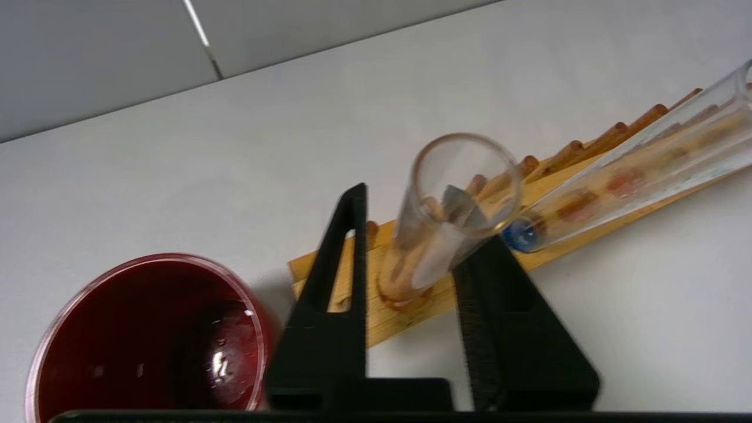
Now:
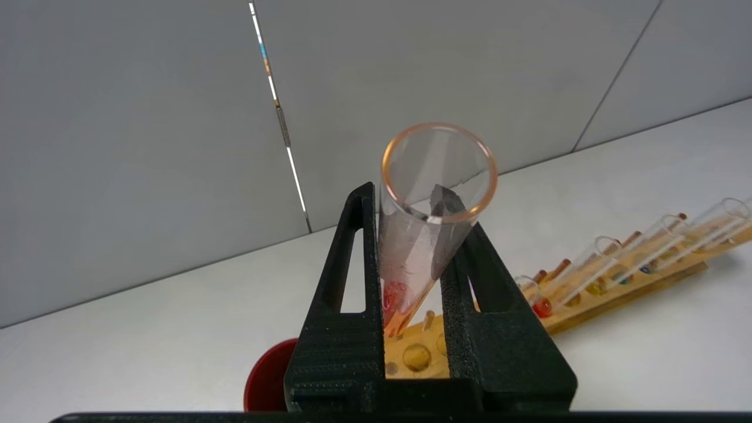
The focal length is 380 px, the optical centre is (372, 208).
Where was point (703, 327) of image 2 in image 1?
out of view
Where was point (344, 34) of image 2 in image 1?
out of view
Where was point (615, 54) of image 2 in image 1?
out of view
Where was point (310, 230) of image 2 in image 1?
[219, 76]
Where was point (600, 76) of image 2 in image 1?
out of view
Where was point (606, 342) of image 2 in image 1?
[670, 238]
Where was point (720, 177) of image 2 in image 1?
out of view
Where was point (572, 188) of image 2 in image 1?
[624, 18]
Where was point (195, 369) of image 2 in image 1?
[19, 306]
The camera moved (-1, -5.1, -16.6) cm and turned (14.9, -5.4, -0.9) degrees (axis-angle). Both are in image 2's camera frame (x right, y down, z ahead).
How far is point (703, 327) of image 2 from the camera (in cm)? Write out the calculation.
Match in image 1: out of view, so can't triangulate
Estimated depth: about 41.1 cm
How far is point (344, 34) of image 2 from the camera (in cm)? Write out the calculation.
Match in image 1: out of view, so can't triangulate
Estimated depth: about 29.3 cm
